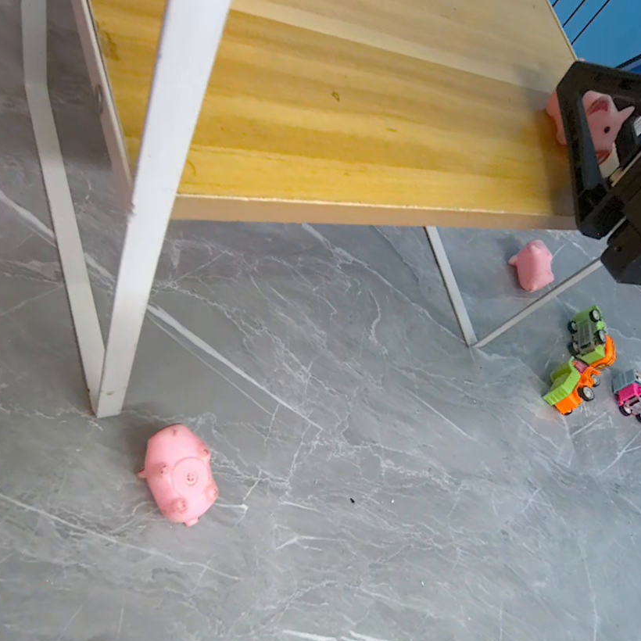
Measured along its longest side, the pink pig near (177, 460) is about 0.04 m.
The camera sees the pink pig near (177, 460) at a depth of 0.26 m.
